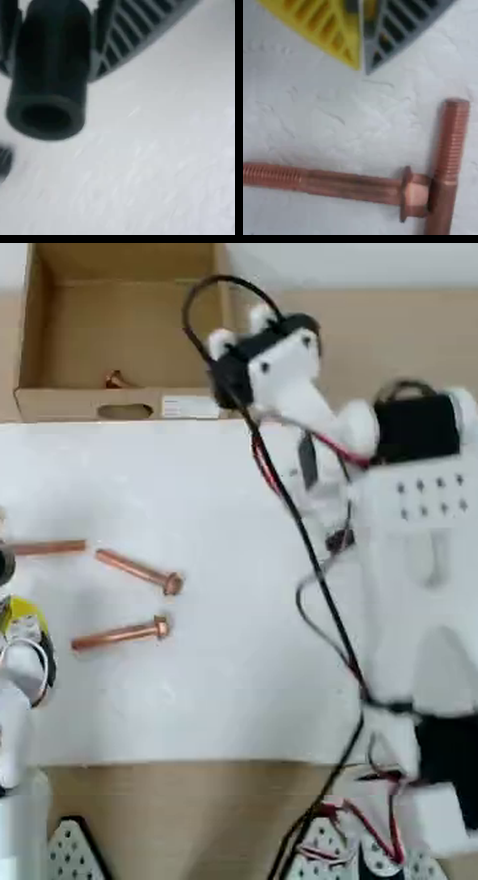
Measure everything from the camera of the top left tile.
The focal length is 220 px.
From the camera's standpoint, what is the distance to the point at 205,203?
294 mm

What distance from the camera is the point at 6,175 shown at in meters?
0.259

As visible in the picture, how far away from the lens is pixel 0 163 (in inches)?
9.99

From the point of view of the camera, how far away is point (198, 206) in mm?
293
